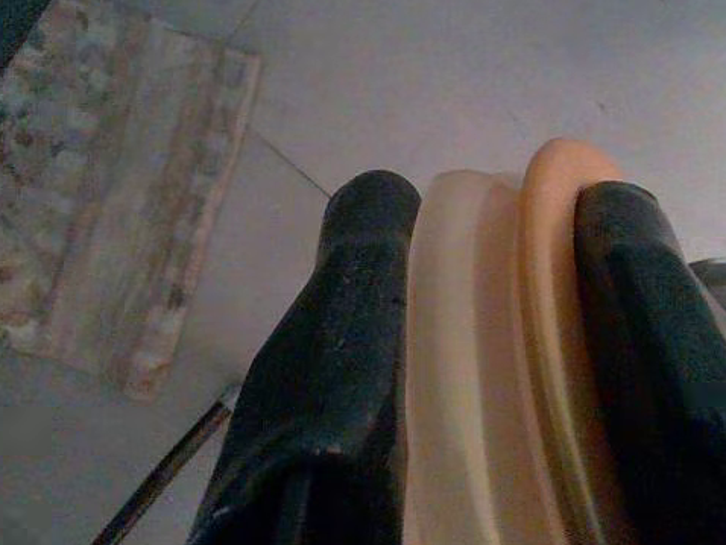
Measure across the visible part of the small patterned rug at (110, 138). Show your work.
Physical size ~ 42.2 cm
Endpoints: (41, 354), (149, 17)
Size in the image = sqrt((149 - 41)**2 + (354 - 17)**2) = 354 px
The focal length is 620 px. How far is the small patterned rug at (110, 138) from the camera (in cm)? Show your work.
Distance = focal length * physical size / size in the image = 620 * 42.2 / 354 = 73.9 cm
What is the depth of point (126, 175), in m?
0.705
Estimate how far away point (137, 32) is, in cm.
69.1
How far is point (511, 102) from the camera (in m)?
0.644
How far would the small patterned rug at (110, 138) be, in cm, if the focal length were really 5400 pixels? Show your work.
Distance = focal length * physical size / size in the image = 5400 * 42.2 / 354 = 643.7 cm
